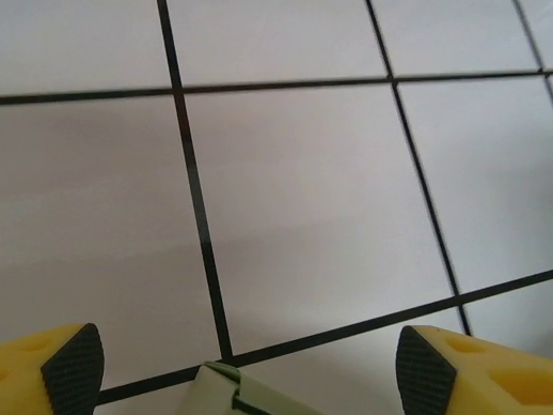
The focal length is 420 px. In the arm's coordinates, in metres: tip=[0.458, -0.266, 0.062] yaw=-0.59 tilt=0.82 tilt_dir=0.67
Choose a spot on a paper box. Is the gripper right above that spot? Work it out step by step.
Paper box: pixel (227, 408)
Where the gripper would land: (200, 338)
Gap right in the picture ~ 0.009 m
Gap up in the picture ~ -0.021 m
Picture right, in the arm's axes = (cos(yaw), sin(yaw)) = (cos(-0.59), sin(-0.59)) = (0.831, -0.556)
Picture up, in the arm's axes = (-sin(yaw), cos(yaw)) = (0.556, 0.831)
Move = gap right * picture right + gap up * picture up = 0.009 * (0.831, -0.556) + (-0.021) * (0.556, 0.831) = (-0.004, -0.022) m
Goal = tip + move = (0.458, -0.266) + (-0.004, -0.022) = (0.454, -0.288) m
Distance to move = sqrt((-0.004)**2 + (-0.022)**2) = 0.022 m
Lined up (within 0.02 m)? 0.022 >= 0.02, so no
